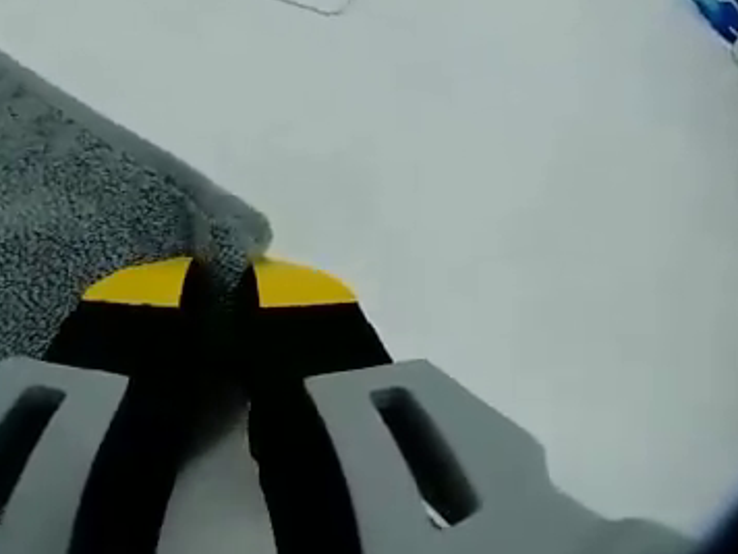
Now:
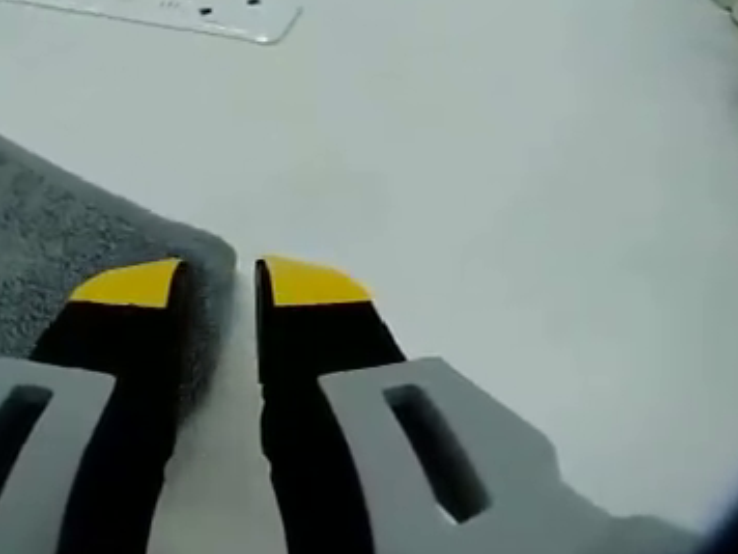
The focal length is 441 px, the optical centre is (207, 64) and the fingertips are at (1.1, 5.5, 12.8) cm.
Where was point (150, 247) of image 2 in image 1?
[192, 220]
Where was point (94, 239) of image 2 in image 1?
[134, 199]
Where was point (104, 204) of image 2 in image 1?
[147, 158]
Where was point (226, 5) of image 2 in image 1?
out of view
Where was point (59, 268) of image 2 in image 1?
[88, 228]
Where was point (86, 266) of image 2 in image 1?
[122, 230]
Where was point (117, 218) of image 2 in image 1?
[164, 177]
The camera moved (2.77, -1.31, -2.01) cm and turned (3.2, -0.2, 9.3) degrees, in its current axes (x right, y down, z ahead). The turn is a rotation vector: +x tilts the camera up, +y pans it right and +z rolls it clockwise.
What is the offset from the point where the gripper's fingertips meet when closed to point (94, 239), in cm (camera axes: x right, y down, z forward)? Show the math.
Match in image 1: (134, 199)
Lens distortion: too large to triangulate
Depth by eye: about 15.9 cm
Right of the camera: about -4.4 cm
Down from the camera: about 6.9 cm
Offset = (right, down, depth) - fingertips = (-4.4, 6.9, 15.9) - (1.1, 5.5, 12.8) = (-5.5, 1.4, 3.1) cm
Between the fingers? no
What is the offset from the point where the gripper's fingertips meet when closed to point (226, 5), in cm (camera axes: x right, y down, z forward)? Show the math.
Match in image 1: out of view, so can't triangulate
Depth by eye: about 30.9 cm
Right of the camera = (x - centre x) * depth / focal length = (226 - 207) * 30.9 / 441 = 1.3 cm
Down from the camera = (y - centre y) * depth / focal length = (5 - 64) * 30.9 / 441 = -4.1 cm
Offset = (right, down, depth) - fingertips = (1.3, -4.1, 30.9) - (1.1, 5.5, 12.8) = (0.2, -9.6, 18.1) cm
Between the fingers? no
